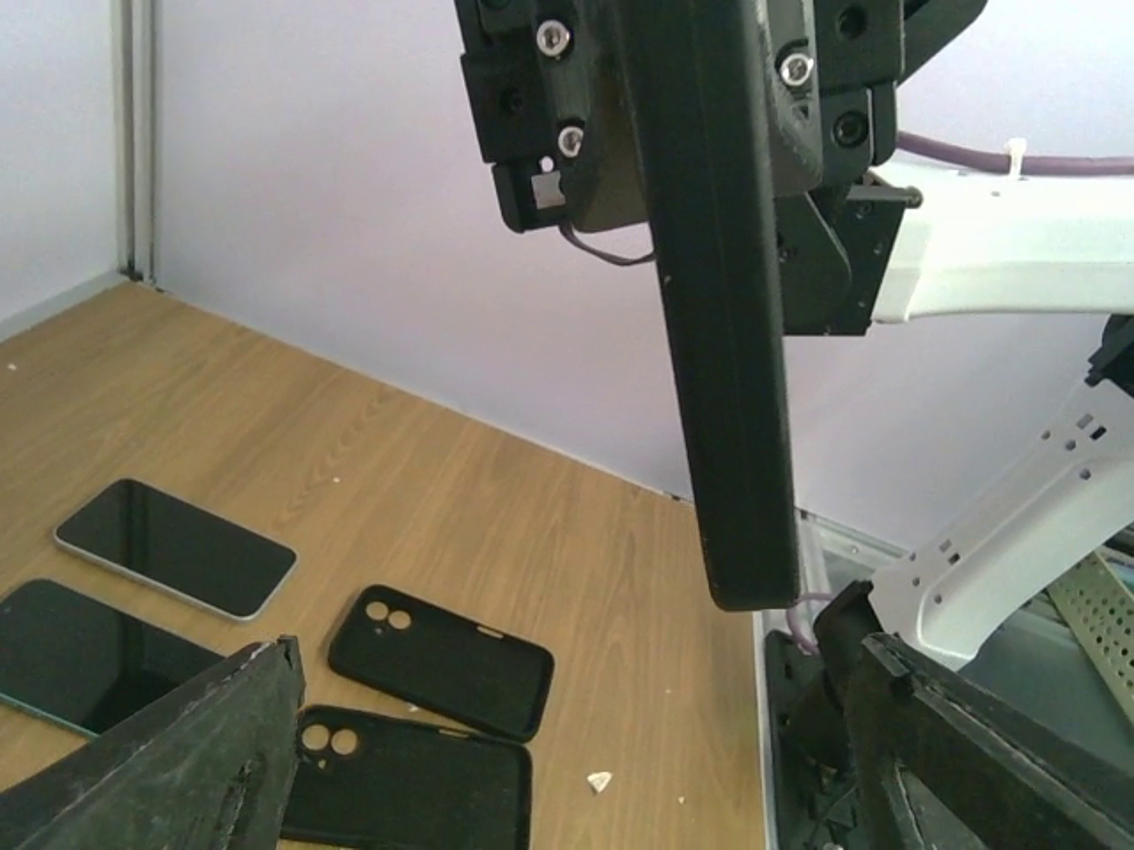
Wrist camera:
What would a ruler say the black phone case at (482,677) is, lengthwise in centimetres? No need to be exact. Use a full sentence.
In the real world, the longest dimension of the black phone case at (482,677) is about 15 centimeters.
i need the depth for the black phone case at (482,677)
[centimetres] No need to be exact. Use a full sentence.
The black phone case at (482,677) sits 49 centimeters from the camera.
